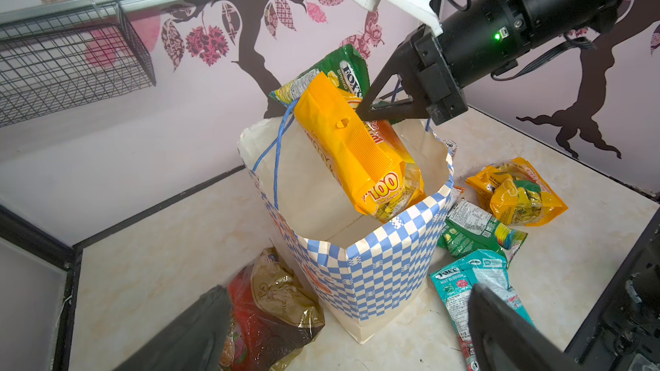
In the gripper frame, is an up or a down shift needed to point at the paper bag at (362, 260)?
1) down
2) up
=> 1
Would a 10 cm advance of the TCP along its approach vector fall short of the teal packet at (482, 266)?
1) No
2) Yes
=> 2
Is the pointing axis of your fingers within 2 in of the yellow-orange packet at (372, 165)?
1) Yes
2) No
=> 1
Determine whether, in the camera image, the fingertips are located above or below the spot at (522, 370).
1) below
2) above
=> 2
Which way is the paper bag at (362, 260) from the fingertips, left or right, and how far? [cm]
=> right 1.8 cm
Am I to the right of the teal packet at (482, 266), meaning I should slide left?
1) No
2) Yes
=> 1
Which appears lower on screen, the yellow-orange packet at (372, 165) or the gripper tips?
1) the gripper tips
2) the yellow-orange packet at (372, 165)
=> 1
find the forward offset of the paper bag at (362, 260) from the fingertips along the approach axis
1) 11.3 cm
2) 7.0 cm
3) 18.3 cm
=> 1
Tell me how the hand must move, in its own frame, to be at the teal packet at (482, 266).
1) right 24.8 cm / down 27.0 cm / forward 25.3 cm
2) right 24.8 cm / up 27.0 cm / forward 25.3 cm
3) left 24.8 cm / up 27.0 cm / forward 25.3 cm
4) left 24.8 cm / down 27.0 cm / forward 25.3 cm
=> 1
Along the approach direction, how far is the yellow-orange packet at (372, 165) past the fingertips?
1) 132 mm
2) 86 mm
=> 1
